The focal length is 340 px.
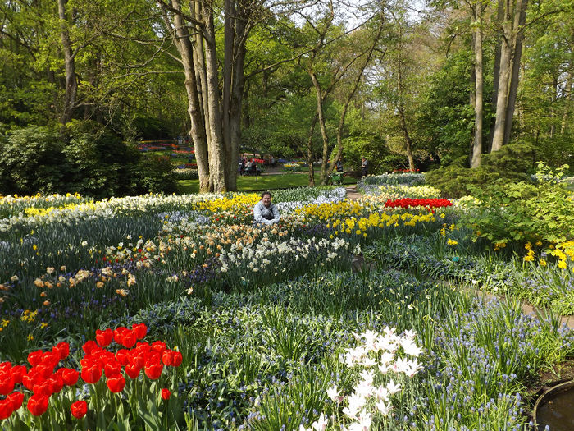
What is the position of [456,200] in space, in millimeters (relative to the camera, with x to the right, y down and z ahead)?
(5103, -445, 10102)

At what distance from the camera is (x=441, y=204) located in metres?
8.42

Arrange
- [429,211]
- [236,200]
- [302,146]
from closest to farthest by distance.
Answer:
[429,211] → [236,200] → [302,146]

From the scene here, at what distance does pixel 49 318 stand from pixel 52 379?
178 cm

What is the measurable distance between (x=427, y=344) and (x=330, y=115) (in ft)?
76.8

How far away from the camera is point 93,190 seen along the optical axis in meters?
15.3

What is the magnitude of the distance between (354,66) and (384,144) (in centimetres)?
792

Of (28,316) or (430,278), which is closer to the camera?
(28,316)

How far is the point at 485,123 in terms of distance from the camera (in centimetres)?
1747

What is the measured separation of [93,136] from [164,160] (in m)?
3.68

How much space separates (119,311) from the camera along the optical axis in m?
3.19

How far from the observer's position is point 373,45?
15562 millimetres

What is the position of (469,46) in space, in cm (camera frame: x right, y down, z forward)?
(1125, -1042, 2067)

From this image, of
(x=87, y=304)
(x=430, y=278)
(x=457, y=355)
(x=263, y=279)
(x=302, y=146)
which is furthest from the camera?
(x=302, y=146)

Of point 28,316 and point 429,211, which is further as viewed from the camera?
point 429,211

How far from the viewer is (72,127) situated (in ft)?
52.2

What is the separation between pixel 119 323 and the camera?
3008 mm

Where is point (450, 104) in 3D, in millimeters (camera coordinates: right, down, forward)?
(10013, -6775, 20516)

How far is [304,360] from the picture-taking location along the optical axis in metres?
2.75

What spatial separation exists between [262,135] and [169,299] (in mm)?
19526

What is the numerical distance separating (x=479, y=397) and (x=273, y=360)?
140 cm

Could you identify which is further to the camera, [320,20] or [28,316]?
[320,20]

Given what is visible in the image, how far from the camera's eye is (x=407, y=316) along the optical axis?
9.93ft
